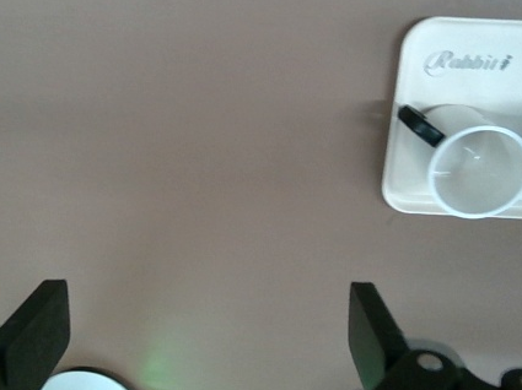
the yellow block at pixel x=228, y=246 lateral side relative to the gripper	No yellow block visible
